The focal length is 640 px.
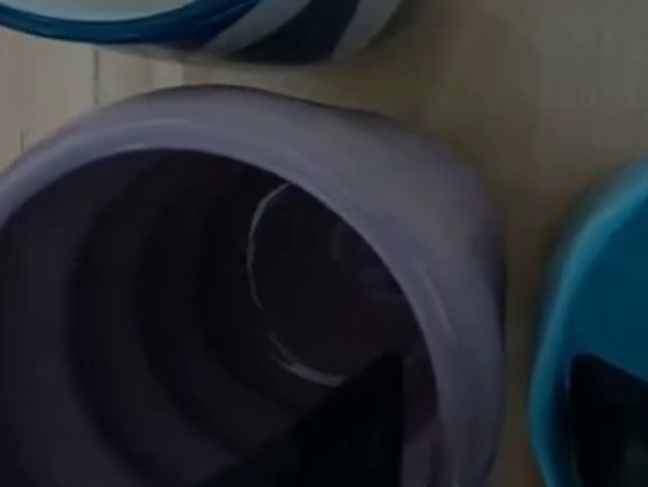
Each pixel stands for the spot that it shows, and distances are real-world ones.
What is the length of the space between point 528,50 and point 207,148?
11.8cm

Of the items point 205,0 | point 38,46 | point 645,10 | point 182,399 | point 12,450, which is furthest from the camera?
point 38,46

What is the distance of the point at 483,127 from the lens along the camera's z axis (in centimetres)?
17.3

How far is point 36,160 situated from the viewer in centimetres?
8.6

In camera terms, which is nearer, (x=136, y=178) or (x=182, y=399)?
(x=136, y=178)

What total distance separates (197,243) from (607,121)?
111 mm

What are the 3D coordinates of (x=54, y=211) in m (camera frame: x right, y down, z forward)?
(-0.037, -0.004, 0.096)

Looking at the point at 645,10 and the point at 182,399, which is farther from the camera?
the point at 645,10

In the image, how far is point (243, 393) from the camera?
151 mm

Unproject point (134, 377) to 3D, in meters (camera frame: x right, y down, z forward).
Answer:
(-0.035, 0.026, 0.128)

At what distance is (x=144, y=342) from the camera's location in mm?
133

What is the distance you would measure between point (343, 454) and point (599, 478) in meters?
0.04

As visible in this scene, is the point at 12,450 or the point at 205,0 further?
the point at 12,450

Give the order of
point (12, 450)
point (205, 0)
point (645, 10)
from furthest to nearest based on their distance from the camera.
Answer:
point (645, 10)
point (12, 450)
point (205, 0)

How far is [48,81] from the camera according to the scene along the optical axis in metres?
0.24

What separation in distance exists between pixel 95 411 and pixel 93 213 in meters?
0.04

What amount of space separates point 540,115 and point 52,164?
0.13 m

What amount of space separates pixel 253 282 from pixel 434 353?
0.10 meters

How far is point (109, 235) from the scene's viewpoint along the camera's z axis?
11.6 centimetres

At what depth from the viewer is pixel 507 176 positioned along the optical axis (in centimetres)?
17.2

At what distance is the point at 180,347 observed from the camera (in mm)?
144

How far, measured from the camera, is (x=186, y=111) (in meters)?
0.08

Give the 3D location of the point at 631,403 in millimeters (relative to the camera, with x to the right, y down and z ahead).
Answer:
(40, 21, 77)
